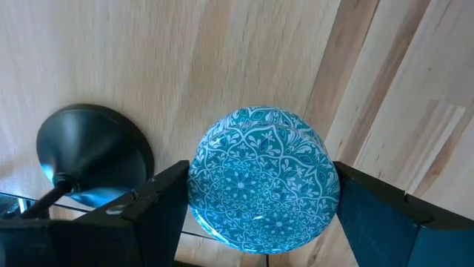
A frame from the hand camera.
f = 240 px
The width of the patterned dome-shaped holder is six centimetres.
